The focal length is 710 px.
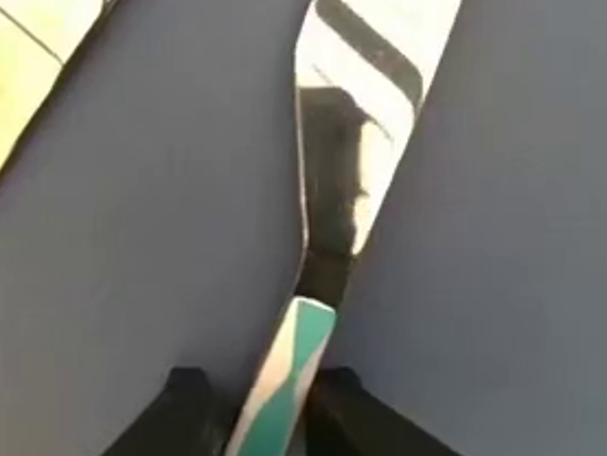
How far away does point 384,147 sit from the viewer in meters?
0.104

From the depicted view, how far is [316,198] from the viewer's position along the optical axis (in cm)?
10.3

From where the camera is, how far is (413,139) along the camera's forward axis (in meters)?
0.107

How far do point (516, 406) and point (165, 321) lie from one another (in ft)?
0.183

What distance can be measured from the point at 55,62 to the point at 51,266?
29 mm

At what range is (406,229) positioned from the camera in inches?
4.26

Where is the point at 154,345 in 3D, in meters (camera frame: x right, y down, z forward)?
(-0.023, 0.018, 0.105)

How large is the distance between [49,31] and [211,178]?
30mm

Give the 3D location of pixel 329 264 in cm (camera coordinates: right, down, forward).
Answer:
(0.3, 0.5, 10.5)

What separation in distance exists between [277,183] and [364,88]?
18 mm

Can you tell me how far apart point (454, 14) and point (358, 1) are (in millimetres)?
14

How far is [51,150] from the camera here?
0.099 meters

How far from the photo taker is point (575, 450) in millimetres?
117

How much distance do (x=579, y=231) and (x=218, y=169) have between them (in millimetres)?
54

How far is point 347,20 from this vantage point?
10.3 centimetres

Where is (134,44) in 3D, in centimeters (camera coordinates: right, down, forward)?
(-2.4, -2.6, 9.9)

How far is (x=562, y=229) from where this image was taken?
112mm

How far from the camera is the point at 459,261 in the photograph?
11.0 cm
